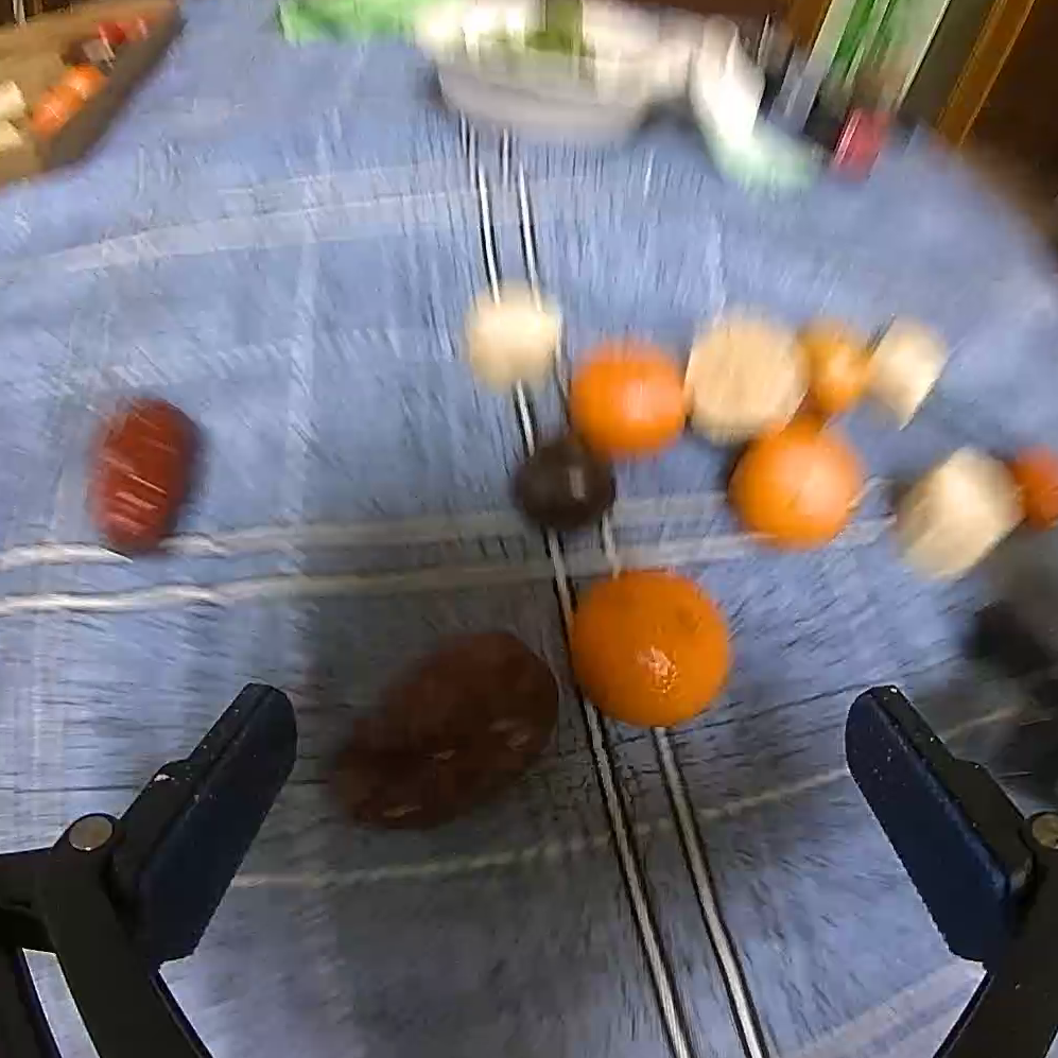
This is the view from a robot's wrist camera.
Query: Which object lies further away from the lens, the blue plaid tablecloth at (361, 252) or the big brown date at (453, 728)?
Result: the blue plaid tablecloth
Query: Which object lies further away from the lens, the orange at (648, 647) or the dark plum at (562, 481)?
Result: the dark plum
